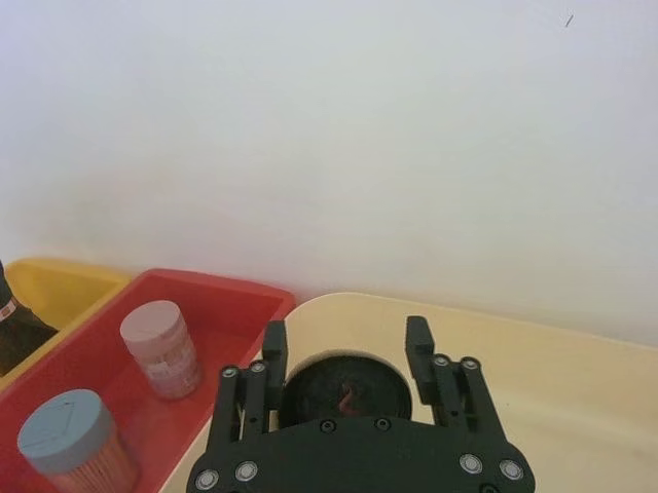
The estimated length of the pink-lidded jar located at x=154, y=331 is 9 centimetres.
Seen from the camera, the yellow bin located at x=65, y=292 lies at a depth of 46 centimetres.
